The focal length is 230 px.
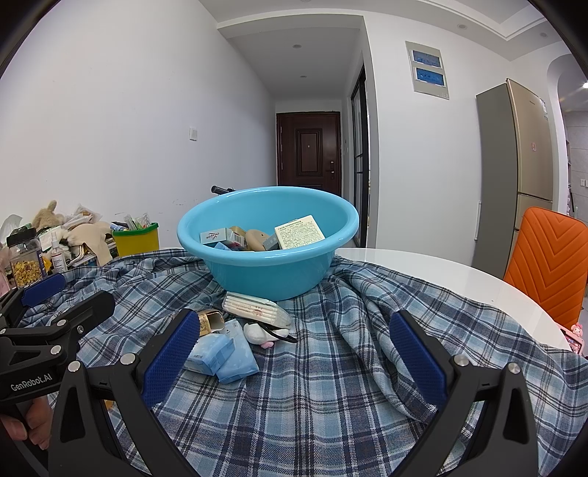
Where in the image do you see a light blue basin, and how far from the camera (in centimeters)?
(265, 272), 28.8 centimeters

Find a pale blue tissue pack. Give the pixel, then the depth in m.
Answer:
(237,358), 0.196 m

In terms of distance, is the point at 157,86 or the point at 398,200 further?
the point at 398,200

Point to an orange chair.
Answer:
[548, 261]

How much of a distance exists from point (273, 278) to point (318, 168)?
13.365ft

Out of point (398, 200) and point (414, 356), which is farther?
point (398, 200)

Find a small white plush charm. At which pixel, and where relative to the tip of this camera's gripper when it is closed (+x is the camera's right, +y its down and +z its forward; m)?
(263, 334), offset (-0.033, 0.059, 0.100)

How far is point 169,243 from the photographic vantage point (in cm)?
117.5

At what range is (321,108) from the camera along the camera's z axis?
12.042 feet

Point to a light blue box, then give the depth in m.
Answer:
(211, 352), 0.184 m

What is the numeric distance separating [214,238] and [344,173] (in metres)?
3.721

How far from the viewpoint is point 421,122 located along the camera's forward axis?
4.210 ft

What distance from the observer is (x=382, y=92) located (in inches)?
49.83

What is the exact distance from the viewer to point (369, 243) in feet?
5.956

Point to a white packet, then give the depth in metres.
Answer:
(254, 310), 0.252 metres

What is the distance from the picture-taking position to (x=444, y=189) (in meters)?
1.405

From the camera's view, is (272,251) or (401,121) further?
(401,121)

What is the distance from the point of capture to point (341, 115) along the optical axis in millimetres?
3550

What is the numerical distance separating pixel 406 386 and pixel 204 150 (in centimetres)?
175.6

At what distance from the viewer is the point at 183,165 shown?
125.6 cm

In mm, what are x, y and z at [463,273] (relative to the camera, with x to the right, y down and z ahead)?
(398, 65, 413)

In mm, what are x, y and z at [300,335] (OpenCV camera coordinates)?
(10, 110, 263)

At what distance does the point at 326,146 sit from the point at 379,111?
8.968 feet
